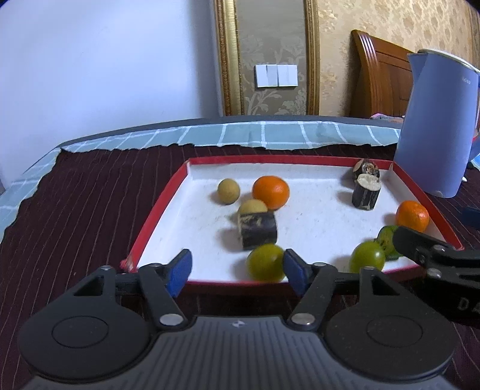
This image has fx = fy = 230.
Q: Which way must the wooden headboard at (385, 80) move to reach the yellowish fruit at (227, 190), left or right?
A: left
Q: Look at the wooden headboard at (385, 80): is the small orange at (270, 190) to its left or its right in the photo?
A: left
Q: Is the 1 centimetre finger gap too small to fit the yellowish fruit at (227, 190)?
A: yes
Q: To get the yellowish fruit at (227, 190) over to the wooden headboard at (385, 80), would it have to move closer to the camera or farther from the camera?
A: farther
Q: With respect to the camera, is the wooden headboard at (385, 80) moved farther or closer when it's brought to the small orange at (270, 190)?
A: closer
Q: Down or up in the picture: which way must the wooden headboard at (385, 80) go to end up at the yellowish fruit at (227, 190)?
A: down
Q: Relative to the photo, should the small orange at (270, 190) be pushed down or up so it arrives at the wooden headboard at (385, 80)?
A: up
